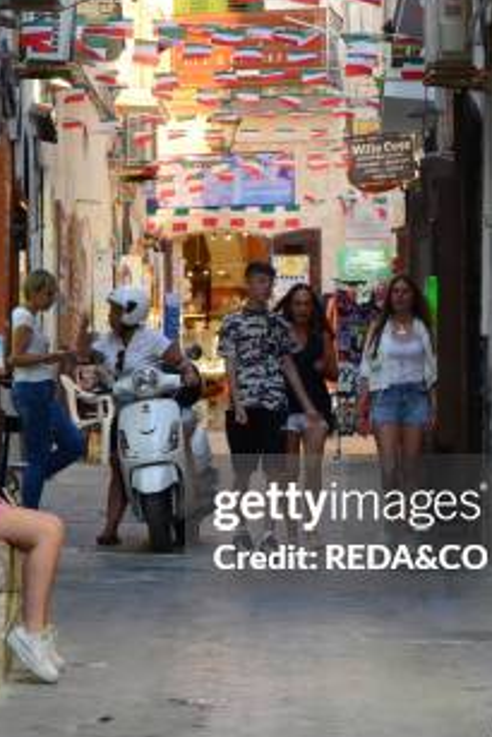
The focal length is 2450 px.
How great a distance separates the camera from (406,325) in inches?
642

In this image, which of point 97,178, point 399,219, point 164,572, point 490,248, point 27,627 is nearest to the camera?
point 27,627

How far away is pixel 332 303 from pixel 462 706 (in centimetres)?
2665

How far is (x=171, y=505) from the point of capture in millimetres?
15382

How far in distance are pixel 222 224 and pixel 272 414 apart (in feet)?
92.4

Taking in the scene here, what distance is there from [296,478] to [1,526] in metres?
6.13

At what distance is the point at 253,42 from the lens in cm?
3402

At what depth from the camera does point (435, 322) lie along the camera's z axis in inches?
881

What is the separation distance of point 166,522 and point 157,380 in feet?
2.97

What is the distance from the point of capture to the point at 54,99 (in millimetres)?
29037

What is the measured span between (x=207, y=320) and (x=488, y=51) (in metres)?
35.0

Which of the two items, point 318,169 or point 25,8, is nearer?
point 25,8

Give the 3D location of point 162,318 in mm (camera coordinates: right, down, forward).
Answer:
(-1660, -997, 48479)

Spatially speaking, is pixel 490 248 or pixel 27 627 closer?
pixel 27 627

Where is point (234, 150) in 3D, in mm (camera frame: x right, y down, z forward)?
(-224, -4053, 45399)

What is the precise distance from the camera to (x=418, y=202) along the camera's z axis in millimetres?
26186

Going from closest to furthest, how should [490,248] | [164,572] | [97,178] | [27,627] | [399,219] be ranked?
[27,627] → [164,572] → [490,248] → [97,178] → [399,219]

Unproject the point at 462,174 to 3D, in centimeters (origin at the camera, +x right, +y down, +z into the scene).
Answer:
(194, -174, 2190)

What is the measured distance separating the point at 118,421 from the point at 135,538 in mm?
1654

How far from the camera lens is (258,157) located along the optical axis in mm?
43804

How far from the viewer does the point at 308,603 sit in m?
13.3

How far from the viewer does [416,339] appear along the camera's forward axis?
53.2 ft

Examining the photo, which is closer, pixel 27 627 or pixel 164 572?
pixel 27 627
